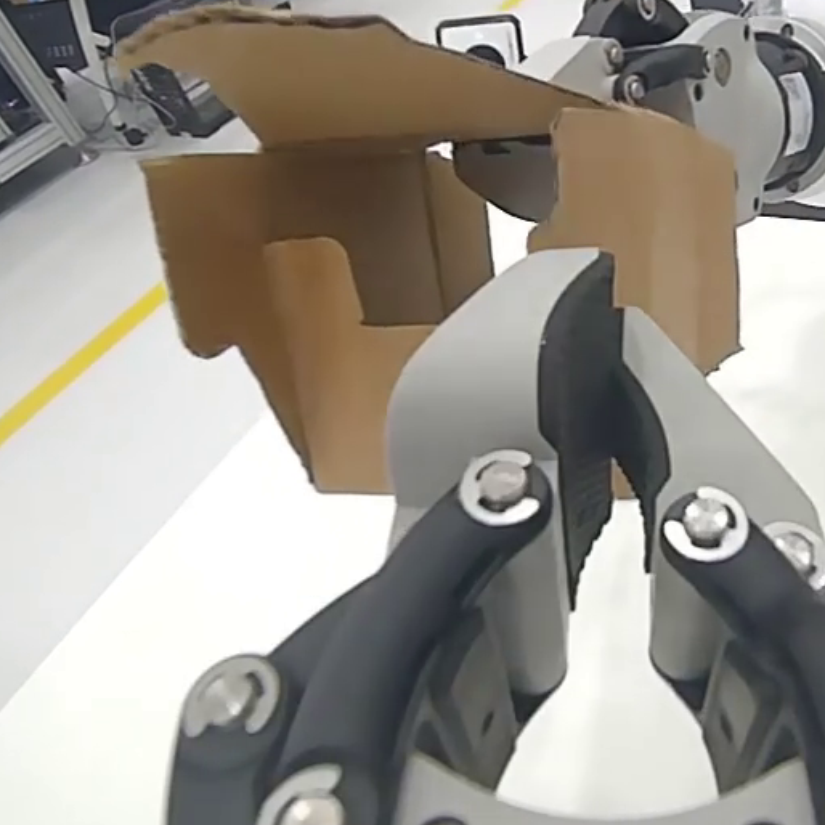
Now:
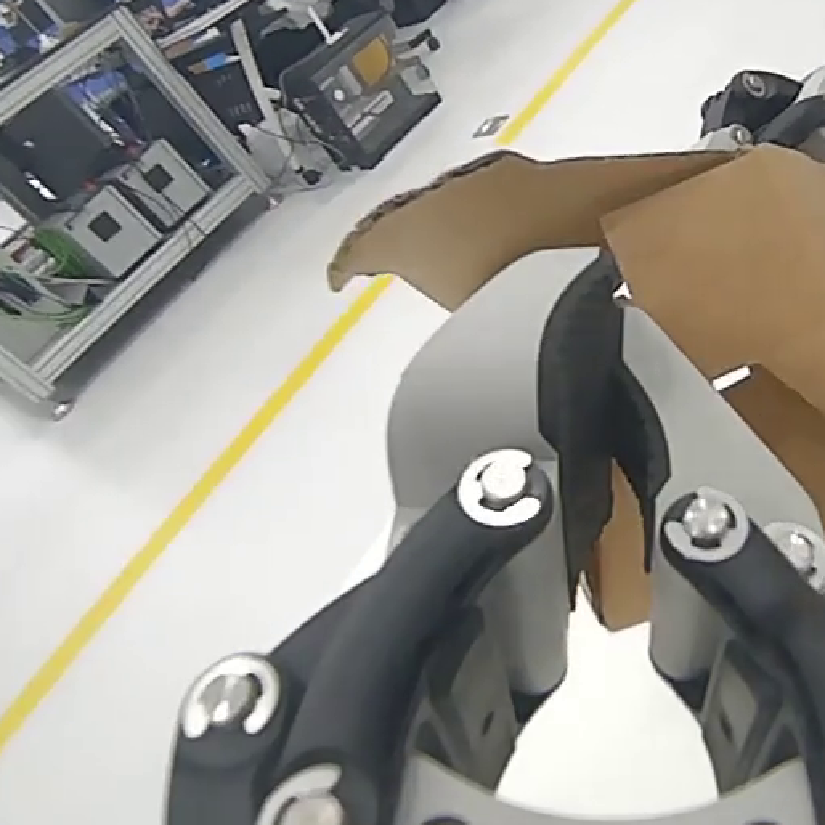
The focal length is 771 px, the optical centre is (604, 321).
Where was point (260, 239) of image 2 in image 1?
[65, 197]
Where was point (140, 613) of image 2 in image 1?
out of view
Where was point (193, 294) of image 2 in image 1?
out of view
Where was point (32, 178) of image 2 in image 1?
out of view
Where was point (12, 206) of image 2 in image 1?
out of view
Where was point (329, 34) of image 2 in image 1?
out of view
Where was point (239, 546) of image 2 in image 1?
out of view
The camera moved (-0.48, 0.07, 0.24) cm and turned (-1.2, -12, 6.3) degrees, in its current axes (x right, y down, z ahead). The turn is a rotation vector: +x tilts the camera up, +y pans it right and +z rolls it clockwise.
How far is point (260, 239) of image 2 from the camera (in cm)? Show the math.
Match in image 1: (65, 197)
Lens distortion: too large to triangulate
Depth by eye ≈ 295.3 cm
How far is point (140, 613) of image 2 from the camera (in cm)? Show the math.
Match in image 1: out of view, so can't triangulate
Depth by eye ≈ 169.1 cm
